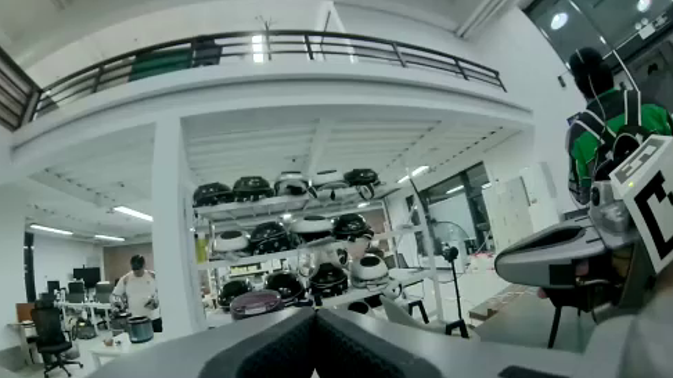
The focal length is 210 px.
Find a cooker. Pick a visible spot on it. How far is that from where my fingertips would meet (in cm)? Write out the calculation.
Where the fingertips would meet: pixel (325, 302), depth ~ 11.0 cm
Cooker: pixel (255, 302), depth ~ 88.9 cm
Ahead = object depth - fingertip depth = 88.9 - 11.0 = 77.9 cm
Right of the fingertips ~ -26.1 cm
Down from the fingertips ~ 38.7 cm
Straight-line distance = sqrt(ahead**2 + right**2 + down**2) = sqrt(77.9**2 + (-26.1)**2 + 38.7**2) = 90.8 cm
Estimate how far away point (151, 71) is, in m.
1.75
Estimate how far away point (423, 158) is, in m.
4.08
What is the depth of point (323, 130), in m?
2.46
